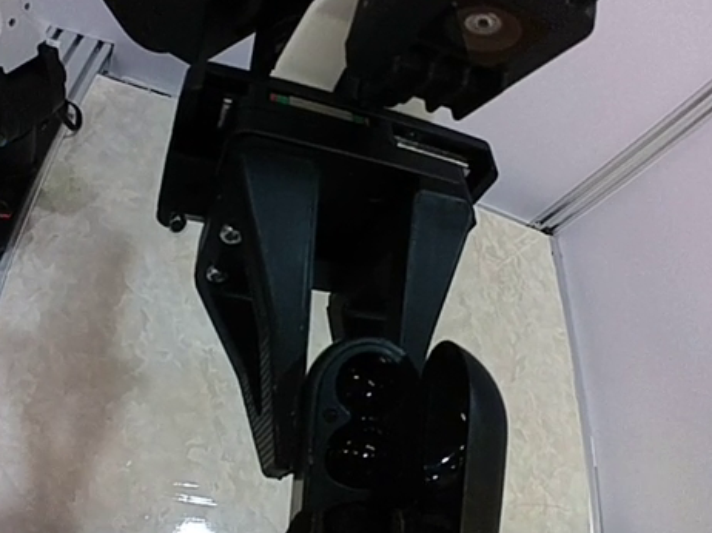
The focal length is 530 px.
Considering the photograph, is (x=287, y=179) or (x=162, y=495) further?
(x=162, y=495)

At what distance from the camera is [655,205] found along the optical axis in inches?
26.52

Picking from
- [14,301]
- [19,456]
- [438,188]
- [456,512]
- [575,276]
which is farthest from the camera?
[575,276]

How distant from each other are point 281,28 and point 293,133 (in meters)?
0.081

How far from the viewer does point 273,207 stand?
12.5cm

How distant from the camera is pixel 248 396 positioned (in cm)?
13.2

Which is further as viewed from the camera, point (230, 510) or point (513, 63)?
point (230, 510)

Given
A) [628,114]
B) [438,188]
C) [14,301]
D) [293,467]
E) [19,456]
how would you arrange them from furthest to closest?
1. [628,114]
2. [14,301]
3. [19,456]
4. [438,188]
5. [293,467]

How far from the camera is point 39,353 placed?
0.386 metres

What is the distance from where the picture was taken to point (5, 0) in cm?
28.1

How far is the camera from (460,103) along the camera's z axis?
0.116 metres

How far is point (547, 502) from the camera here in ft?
1.866

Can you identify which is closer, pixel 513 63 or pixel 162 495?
pixel 513 63

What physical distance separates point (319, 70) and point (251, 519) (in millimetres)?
391

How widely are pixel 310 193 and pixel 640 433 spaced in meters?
0.659

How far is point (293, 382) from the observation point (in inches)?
4.56

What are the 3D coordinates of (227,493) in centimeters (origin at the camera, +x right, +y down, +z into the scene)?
(-10.9, 19.4, 41.2)

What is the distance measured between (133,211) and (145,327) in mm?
123

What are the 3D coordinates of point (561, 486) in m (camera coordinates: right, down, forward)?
(0.260, 0.277, 0.590)

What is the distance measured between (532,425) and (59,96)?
627 millimetres

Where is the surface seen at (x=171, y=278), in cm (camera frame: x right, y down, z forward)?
(-17.6, 1.1, 48.2)

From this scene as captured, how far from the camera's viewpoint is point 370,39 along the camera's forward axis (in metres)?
0.105

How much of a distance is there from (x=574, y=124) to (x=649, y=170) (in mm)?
144
